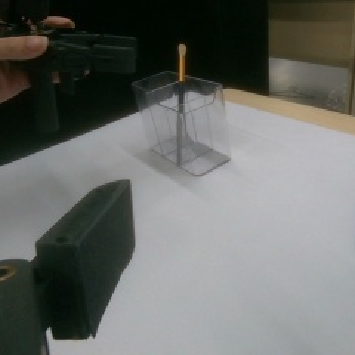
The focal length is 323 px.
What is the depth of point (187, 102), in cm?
40.9
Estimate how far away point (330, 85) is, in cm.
253.6
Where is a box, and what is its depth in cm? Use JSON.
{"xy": [190, 126], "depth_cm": 36.8}
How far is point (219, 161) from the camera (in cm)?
41.5
